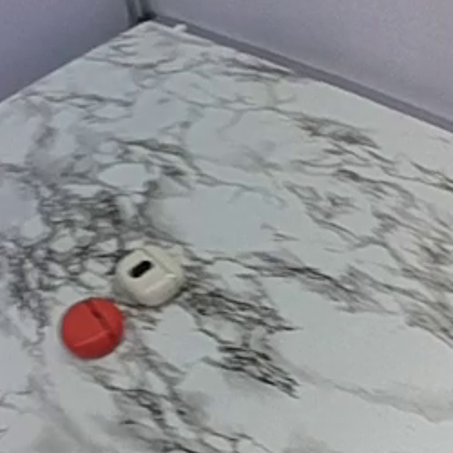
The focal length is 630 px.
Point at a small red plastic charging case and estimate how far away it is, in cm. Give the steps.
Location: (95, 323)
Edge pixels: (64, 342), (121, 313)
Apparent span = √((121 - 64)² + (342 - 313)²) = 64 px
True span ≈ 4.8 cm
Depth = focal length × true span / apparent span = 630 × 4.8 / 64 = 47.2 cm
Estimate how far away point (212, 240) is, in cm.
52.6
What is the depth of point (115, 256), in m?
0.528
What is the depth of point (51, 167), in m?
0.637
